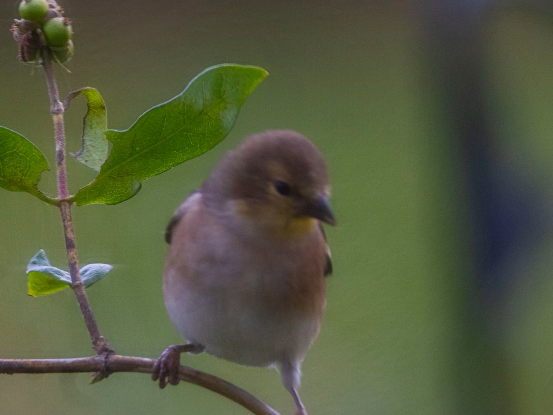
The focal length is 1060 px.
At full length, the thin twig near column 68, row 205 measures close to 4 in.
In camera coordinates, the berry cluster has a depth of 12 in.
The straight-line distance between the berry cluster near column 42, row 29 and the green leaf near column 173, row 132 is 2 in.
